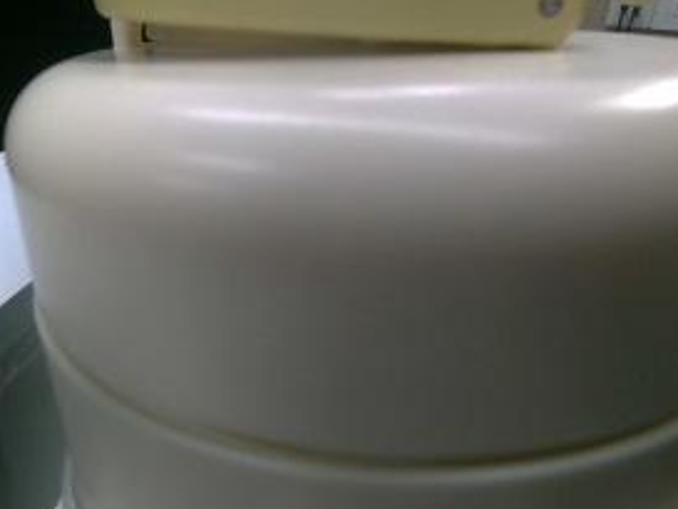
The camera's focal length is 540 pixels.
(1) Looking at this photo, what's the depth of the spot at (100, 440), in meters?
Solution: 0.059 m
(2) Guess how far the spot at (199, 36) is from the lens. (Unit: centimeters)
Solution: 5.7 cm
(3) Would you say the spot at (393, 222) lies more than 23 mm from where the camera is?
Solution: yep
